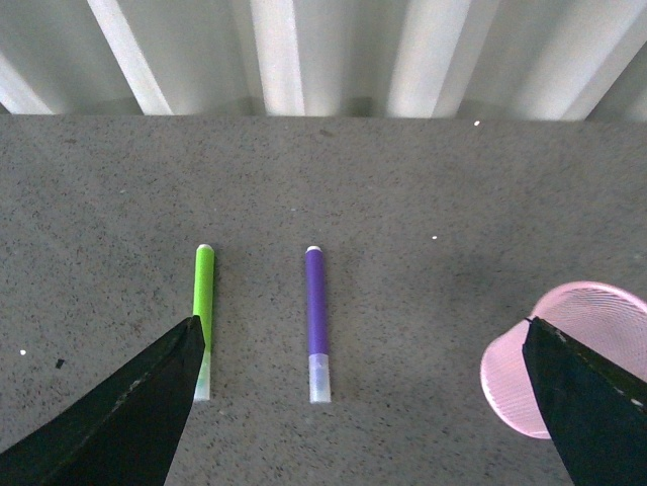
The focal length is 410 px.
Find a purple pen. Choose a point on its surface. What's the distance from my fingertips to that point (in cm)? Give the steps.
Where the fingertips would meet: pixel (359, 334), depth ≈ 10.2 cm
Purple pen: pixel (317, 339), depth ≈ 32.1 cm
Forward = object depth - fingertip depth = 32.1 - 10.2 = 21.9 cm
Right of the fingertips ≈ -1.3 cm
Down from the fingertips ≈ 5.1 cm
Distance = sqrt(forward^2 + right^2 + down^2) = sqrt(21.9^2 + (-1.3)^2 + 5.1^2) = 22.5 cm
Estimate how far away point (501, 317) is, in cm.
34.4
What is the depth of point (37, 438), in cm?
6.1
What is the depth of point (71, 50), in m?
0.43
